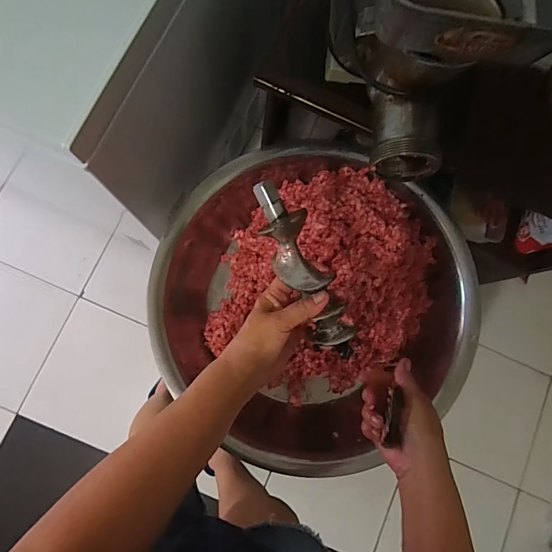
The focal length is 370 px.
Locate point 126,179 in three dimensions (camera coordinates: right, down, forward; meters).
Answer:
(-0.385, -0.247, 0.955)

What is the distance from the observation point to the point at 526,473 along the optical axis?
1306mm

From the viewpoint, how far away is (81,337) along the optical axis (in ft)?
3.856

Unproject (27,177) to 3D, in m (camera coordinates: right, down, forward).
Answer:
(-0.799, -0.317, 1.194)

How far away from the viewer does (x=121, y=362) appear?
1201 mm

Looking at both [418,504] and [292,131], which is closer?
[418,504]

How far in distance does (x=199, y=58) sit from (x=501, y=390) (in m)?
1.497

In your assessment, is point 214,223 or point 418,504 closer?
point 418,504

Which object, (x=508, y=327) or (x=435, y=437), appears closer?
(x=435, y=437)

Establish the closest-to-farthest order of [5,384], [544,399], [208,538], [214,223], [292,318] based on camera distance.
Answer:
[292,318] < [208,538] < [214,223] < [5,384] < [544,399]

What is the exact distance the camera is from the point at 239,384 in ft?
1.150

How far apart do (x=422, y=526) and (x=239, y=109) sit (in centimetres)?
102.4

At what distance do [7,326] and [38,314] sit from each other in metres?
0.100

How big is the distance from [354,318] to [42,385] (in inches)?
39.70

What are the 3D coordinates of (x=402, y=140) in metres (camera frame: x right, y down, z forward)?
(0.147, -0.158, 0.433)

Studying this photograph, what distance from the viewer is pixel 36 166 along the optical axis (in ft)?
3.871

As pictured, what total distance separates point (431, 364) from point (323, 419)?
0.256 metres

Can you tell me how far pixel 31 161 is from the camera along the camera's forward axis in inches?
46.58

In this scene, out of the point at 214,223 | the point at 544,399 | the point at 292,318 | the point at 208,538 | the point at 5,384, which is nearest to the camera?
the point at 292,318

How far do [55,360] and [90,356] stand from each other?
103 millimetres

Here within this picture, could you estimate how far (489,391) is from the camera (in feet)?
4.682

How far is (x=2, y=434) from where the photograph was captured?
1117 mm

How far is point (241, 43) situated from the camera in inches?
36.10
